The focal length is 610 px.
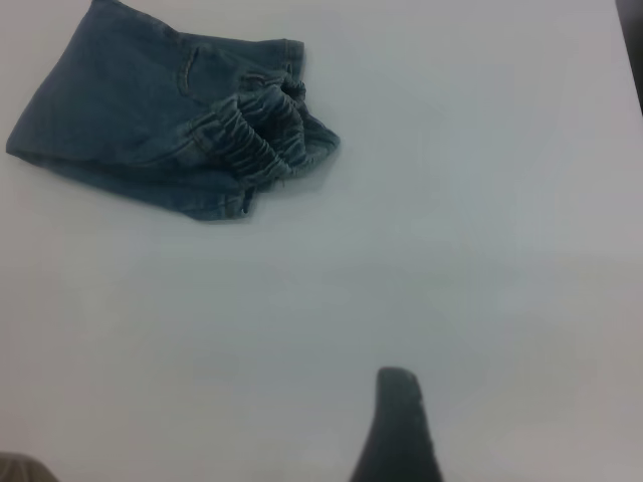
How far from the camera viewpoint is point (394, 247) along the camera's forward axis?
492 mm

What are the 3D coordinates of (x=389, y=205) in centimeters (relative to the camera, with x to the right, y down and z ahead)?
(6.2, -3.4, 51.4)

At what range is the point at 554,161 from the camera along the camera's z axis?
0.520 metres

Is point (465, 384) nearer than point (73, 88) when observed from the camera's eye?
Yes

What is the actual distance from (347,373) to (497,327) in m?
0.115

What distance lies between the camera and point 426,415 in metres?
0.421

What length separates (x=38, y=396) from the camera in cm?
45.9

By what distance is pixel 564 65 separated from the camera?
1.887 ft

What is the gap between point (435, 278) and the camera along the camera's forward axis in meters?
0.474

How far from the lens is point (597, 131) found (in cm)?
53.2

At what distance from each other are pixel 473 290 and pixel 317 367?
132 millimetres

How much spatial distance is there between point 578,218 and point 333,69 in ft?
0.882

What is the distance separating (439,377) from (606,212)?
0.195 metres

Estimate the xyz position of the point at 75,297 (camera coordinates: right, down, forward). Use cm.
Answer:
(-19.4, 4.2, 49.8)

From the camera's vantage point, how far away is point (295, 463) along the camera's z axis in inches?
16.23

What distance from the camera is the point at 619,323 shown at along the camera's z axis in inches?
17.34

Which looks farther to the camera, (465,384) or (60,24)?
(60,24)

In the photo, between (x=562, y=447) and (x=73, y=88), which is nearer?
(x=562, y=447)

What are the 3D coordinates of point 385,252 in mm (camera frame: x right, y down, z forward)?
(56, 5, 491)

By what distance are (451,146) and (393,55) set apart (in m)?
0.127

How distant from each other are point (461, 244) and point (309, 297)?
12.8cm
